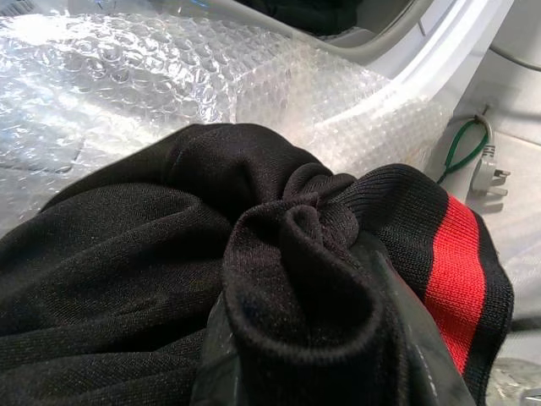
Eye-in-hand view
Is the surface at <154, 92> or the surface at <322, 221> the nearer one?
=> The surface at <322, 221>.
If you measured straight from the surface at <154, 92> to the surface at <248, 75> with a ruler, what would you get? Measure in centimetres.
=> 5.7 centimeters.
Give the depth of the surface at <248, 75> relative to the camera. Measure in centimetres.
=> 19.9 centimeters.
